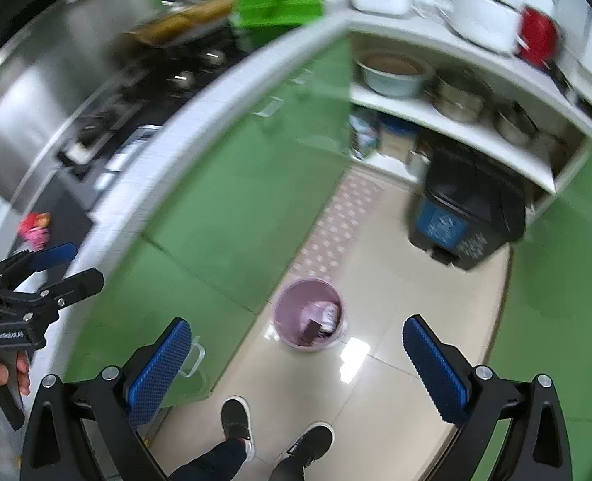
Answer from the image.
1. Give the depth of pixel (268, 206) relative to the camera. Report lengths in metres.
About 0.683m.
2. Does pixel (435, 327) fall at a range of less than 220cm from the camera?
Yes.
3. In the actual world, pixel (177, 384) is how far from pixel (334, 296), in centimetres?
About 56.5cm.
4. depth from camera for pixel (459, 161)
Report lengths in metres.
About 0.752m.
